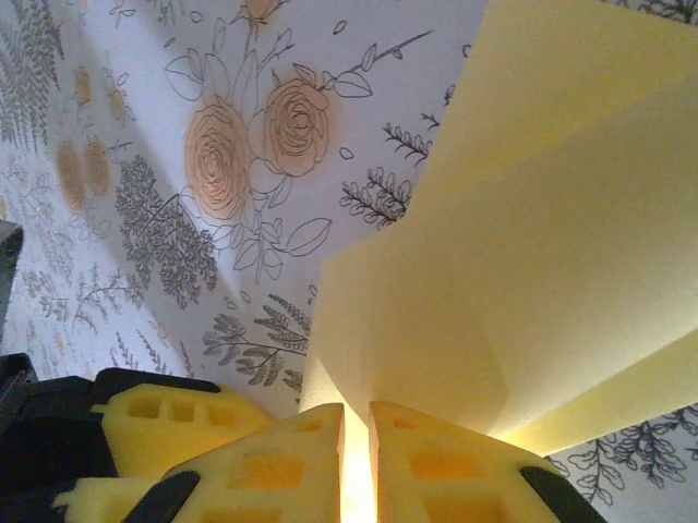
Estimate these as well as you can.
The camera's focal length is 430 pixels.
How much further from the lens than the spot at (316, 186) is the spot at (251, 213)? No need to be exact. 21 mm
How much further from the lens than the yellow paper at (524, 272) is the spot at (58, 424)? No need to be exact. 39 mm
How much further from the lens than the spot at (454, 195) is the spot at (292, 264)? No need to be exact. 42 mm
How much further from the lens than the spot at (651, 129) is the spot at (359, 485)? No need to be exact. 54 mm
